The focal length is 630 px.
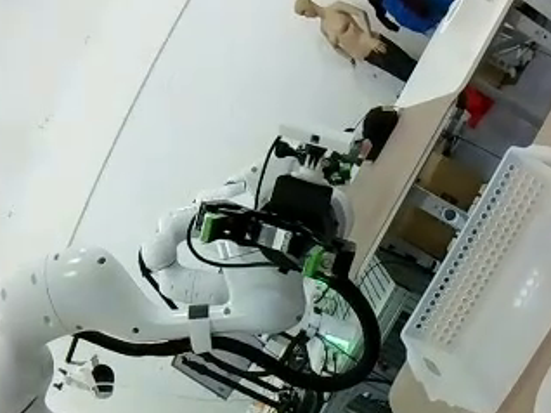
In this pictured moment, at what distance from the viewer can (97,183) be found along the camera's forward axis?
157.53 inches

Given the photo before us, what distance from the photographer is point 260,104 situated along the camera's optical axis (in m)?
3.955

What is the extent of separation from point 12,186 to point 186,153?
1205 mm

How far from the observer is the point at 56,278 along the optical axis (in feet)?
2.448

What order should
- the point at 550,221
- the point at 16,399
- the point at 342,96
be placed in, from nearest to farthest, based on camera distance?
the point at 550,221 → the point at 16,399 → the point at 342,96

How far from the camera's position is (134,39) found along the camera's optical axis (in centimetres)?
388.4

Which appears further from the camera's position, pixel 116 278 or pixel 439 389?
pixel 116 278

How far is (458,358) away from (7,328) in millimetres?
563

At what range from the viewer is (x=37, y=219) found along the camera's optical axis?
13.216ft

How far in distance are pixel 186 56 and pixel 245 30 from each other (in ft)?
1.310

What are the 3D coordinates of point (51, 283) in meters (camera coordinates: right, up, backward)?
(-0.278, -0.088, -0.743)

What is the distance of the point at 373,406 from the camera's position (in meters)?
2.096

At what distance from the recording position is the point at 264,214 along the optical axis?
591mm

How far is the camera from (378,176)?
7.045 feet

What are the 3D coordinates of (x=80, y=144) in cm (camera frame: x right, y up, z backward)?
(-126.4, 42.0, -397.1)

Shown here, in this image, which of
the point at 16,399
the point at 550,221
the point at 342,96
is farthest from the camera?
the point at 342,96

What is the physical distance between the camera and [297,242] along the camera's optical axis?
0.595 m

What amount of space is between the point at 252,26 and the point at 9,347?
3.414 metres

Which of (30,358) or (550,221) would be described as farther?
(30,358)

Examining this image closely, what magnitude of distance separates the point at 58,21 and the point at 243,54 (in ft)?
4.081

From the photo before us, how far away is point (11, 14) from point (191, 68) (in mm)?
1308

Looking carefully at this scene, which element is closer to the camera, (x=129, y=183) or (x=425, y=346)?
(x=425, y=346)

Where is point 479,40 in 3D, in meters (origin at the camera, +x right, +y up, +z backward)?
(0.544, 0.467, -1.634)
